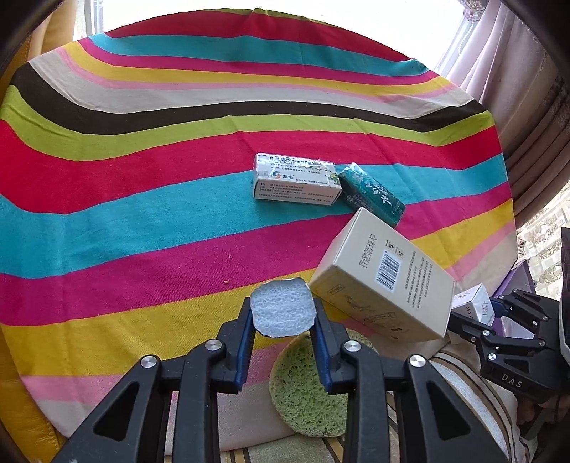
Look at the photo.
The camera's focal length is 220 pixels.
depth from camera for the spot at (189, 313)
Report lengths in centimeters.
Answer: 13.4 centimeters, roughly.
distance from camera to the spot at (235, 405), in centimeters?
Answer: About 11.3 centimeters.
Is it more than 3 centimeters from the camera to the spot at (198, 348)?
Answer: yes
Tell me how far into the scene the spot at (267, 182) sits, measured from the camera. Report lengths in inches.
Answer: Close to 6.5 inches.
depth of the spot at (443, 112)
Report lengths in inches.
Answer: Close to 13.0 inches.
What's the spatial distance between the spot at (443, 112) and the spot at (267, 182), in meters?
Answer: About 0.493 meters, straight-line.
